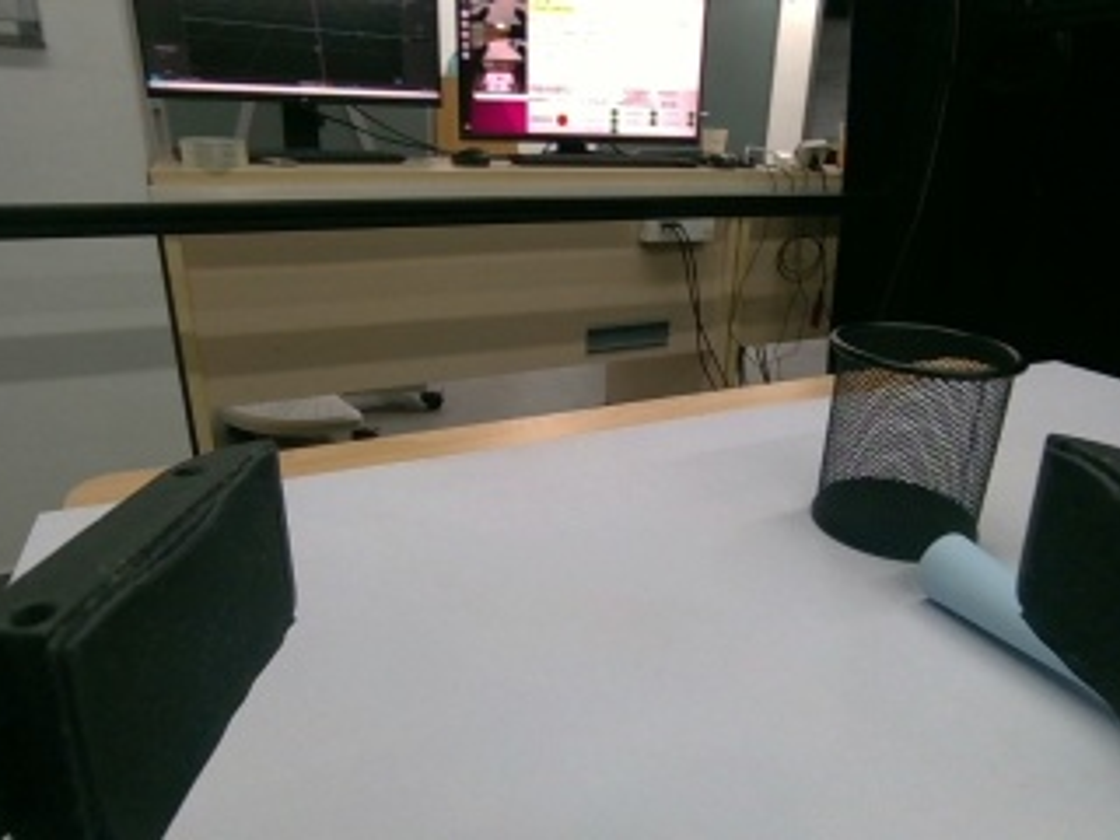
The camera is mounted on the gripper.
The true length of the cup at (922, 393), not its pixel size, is 12.4 cm.
